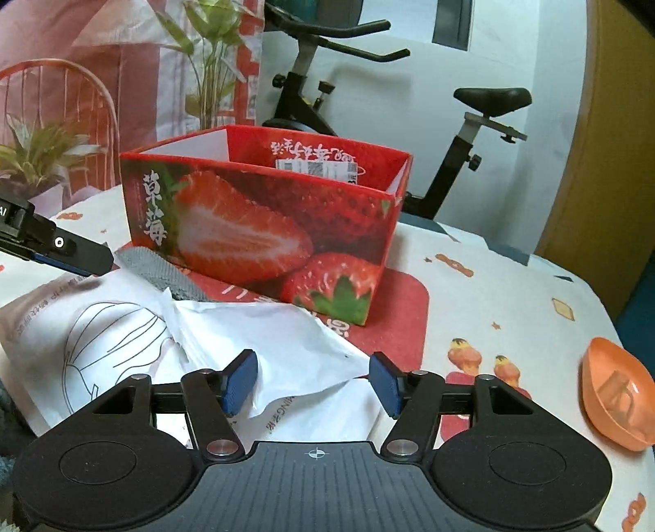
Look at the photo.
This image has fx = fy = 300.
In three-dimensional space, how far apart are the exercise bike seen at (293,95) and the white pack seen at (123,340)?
around 998 mm
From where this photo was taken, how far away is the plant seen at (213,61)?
around 614 mm
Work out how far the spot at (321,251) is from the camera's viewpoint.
around 254 mm
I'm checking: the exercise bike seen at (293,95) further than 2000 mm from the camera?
nope
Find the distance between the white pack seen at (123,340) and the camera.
around 172 mm
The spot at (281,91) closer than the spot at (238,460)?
nope
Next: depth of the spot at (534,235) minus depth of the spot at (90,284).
around 434 mm
